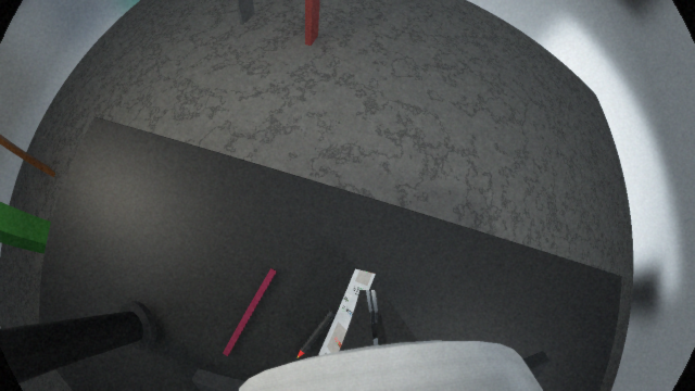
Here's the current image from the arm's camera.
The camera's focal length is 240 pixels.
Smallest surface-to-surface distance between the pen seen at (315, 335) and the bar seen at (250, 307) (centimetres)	9
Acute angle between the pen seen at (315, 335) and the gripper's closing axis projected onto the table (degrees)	55
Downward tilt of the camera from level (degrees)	71
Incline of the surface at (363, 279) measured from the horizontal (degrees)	78
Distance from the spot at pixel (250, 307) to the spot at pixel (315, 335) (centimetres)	10
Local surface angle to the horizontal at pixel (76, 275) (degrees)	0
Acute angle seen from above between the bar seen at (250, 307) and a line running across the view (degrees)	61
